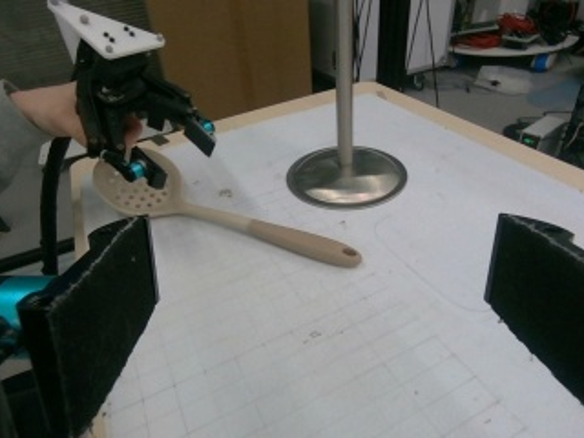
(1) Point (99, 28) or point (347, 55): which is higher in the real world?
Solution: point (99, 28)
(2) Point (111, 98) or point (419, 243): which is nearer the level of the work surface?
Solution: point (419, 243)
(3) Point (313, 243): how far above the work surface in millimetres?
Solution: 15 millimetres
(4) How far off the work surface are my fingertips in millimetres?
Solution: 187 millimetres
